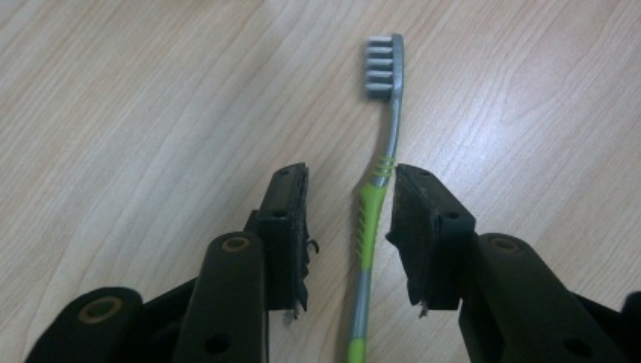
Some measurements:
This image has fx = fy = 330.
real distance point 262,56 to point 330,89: 0.036 m.
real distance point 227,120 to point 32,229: 0.105 m.
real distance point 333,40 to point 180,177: 0.097 m.
